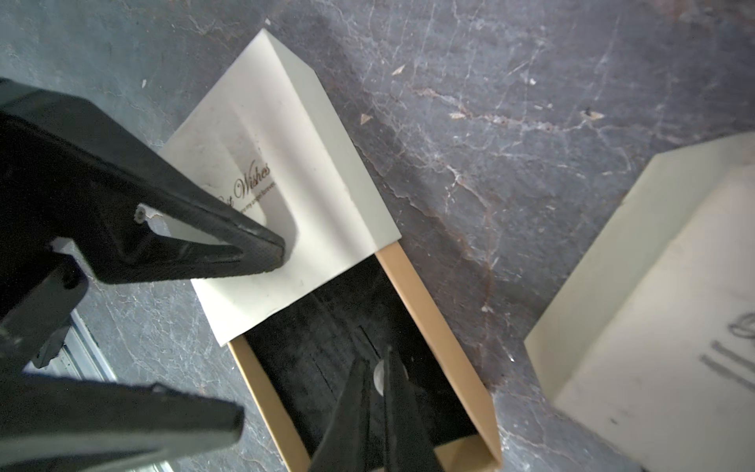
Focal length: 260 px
left/right shift for the beige box located at <641, 348> - Right: 7.0 cm.
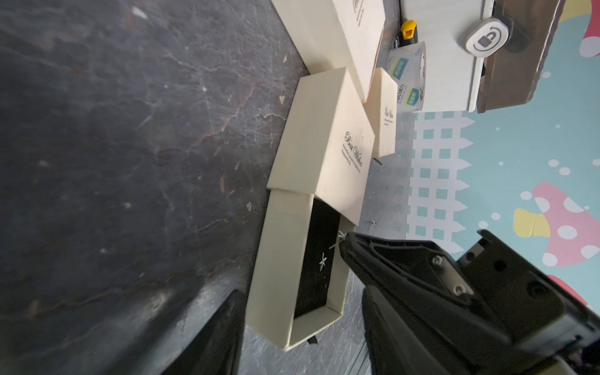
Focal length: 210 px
left/right shift for the small box located at <380, 106> - Right: 7.4 cm.
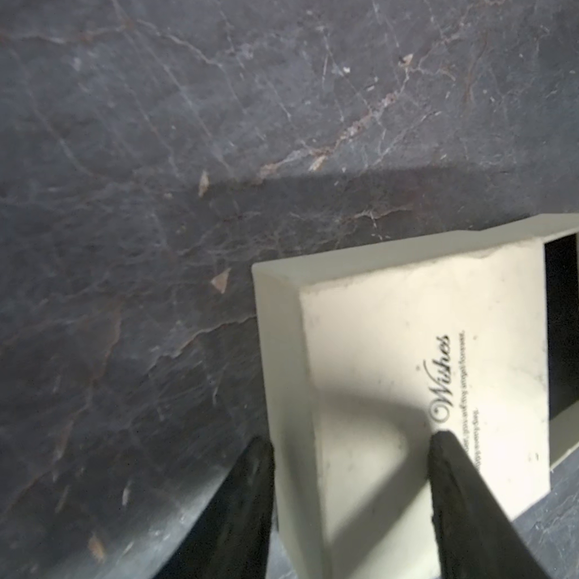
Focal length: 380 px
left/right shift for the box located at <405, 331> - Right: 1.4 cm.
